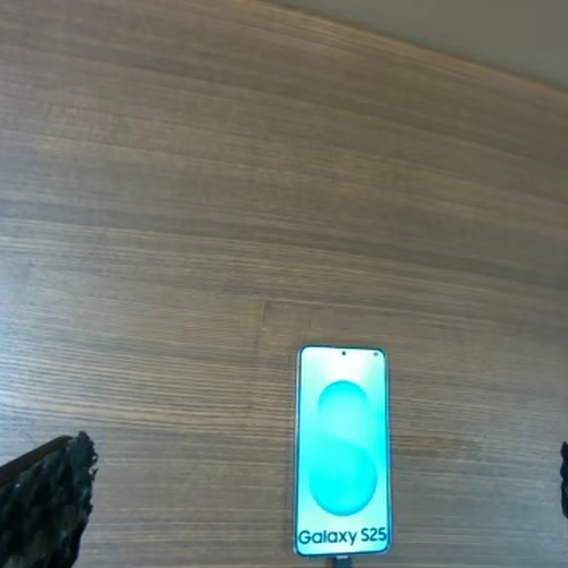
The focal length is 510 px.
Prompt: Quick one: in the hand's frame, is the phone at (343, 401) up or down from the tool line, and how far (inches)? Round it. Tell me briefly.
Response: It's 7 inches down.

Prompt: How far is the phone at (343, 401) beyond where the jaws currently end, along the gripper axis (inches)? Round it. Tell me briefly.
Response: 9 inches forward.

